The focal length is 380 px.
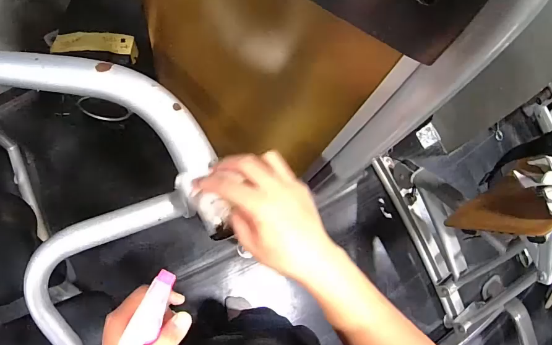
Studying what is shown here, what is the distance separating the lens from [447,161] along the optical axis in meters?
1.803

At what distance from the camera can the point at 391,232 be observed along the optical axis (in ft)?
5.318

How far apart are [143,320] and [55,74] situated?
32.4 centimetres

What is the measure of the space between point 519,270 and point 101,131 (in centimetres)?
210.9

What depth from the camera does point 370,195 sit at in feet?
5.296

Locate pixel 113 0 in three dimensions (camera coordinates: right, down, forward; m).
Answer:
(-0.545, -0.614, 1.153)

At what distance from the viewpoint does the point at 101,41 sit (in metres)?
1.009

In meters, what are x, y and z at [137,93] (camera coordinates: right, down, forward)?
(-0.164, -0.096, 0.427)

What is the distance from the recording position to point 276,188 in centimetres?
36.5

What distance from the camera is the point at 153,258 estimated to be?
1320 millimetres

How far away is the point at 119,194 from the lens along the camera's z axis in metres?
1.511

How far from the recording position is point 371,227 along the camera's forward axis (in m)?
1.625

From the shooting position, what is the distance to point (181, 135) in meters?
0.433

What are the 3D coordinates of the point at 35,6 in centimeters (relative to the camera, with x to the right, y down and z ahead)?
(-79.4, -58.1, 101.9)
